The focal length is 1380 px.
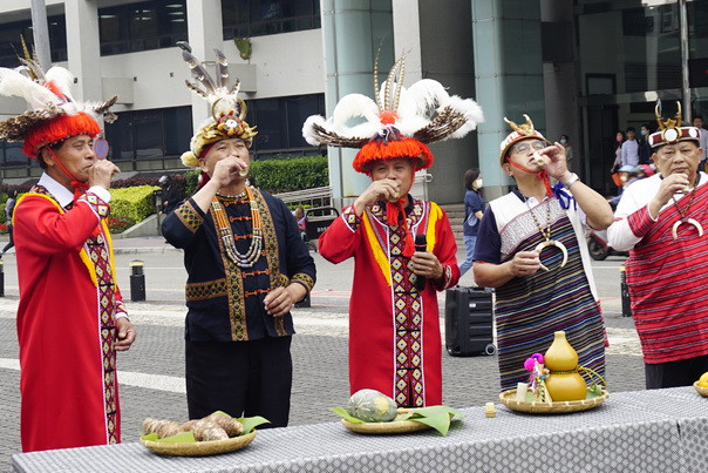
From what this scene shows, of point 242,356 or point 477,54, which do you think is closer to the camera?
point 242,356

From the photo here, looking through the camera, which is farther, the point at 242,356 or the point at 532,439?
the point at 242,356

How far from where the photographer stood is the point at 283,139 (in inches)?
1547

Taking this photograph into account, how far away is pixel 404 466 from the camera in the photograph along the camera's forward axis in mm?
4386

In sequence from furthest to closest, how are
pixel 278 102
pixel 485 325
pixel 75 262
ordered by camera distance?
pixel 278 102 → pixel 485 325 → pixel 75 262

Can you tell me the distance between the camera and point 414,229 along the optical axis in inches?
257

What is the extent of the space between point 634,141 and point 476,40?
4.42m

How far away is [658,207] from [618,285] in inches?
479

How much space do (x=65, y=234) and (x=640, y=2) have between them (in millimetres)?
28718

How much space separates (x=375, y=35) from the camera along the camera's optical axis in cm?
2920

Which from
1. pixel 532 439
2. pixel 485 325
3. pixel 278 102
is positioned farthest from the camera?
pixel 278 102

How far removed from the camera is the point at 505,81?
31.3 m

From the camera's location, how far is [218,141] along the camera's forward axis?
6.05 metres

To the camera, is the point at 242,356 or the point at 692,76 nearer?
the point at 242,356

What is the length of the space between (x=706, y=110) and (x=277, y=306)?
27335 mm

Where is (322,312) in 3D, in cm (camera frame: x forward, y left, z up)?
(1745, 39, -97)

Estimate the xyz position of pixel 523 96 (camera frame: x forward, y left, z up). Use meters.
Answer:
(31.74, -3.91, 3.22)

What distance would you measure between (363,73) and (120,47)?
16049 millimetres

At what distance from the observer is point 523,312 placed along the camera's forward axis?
20.8ft

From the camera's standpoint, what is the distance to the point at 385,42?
29.4 meters

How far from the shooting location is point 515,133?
6259 millimetres

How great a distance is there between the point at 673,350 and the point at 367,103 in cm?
189

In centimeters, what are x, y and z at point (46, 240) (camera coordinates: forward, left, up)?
(541, 121, -1)
